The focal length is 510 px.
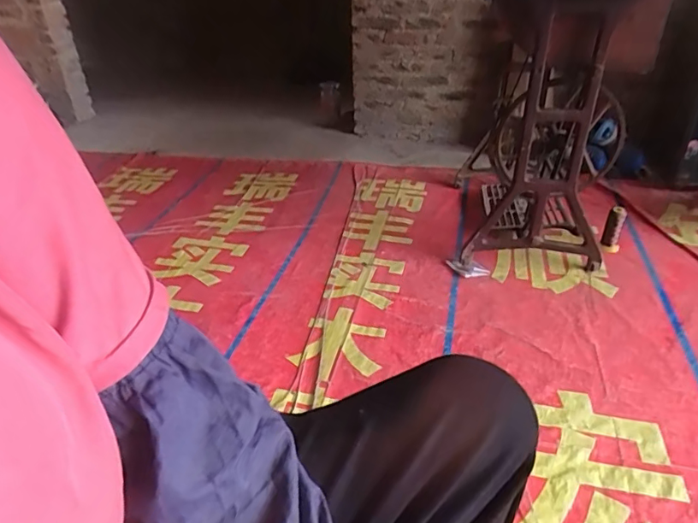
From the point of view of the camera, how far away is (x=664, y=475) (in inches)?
35.35

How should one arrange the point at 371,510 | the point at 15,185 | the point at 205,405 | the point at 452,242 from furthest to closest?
the point at 452,242
the point at 371,510
the point at 205,405
the point at 15,185

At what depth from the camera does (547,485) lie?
0.881 metres

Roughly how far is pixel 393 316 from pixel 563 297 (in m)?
0.468

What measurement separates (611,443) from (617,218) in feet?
2.503

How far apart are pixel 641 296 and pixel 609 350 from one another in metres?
0.284

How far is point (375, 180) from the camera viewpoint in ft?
6.688

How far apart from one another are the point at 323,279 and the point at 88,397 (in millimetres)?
1257

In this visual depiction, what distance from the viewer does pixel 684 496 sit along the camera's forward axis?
34.08 inches

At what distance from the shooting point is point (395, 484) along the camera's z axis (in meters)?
0.378

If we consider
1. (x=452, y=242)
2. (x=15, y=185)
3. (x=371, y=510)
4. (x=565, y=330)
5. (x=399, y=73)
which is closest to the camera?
(x=15, y=185)

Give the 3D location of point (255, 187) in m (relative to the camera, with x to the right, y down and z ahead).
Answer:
(-0.381, -0.301, 2.084)

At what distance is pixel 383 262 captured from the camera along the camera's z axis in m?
1.518

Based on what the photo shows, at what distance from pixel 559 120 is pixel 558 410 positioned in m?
0.768

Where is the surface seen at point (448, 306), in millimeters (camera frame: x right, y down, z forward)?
(259, 117, 1334)

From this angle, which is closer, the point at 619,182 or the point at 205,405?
the point at 205,405

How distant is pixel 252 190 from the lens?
6.816 feet

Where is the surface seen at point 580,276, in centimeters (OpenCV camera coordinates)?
(65.2, 4.2, 144.4)

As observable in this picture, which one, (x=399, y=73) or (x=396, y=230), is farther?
(x=399, y=73)

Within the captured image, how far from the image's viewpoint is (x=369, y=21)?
2583mm

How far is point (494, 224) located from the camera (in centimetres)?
159.0

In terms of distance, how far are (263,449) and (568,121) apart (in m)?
1.297

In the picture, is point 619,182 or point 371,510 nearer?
point 371,510
